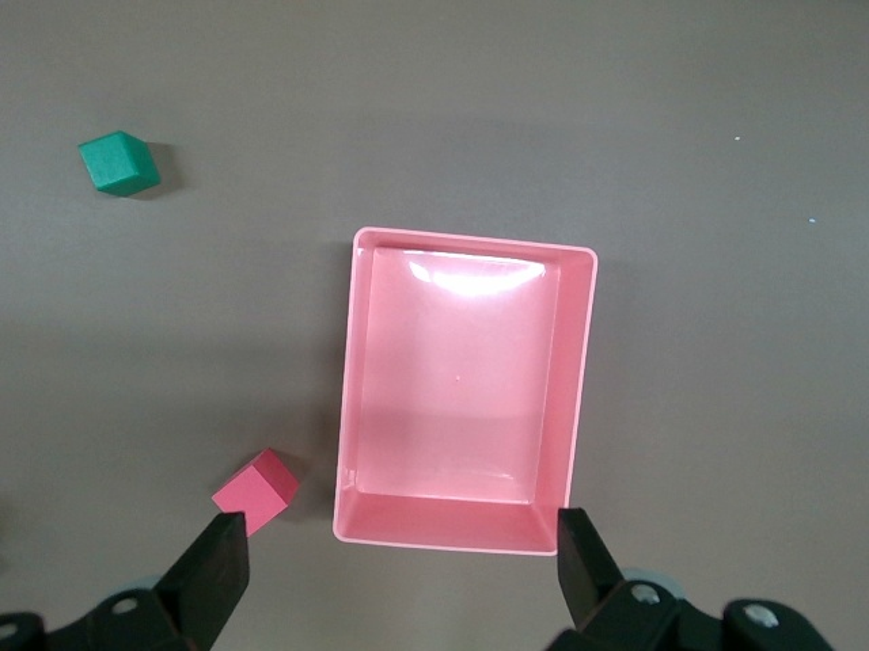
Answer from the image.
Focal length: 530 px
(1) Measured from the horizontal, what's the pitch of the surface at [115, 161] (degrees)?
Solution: 2 deg
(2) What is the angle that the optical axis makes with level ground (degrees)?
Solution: 84 deg
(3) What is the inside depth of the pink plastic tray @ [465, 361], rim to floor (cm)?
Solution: 8.7 centimetres
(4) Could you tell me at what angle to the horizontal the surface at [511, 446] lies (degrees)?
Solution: 1 deg
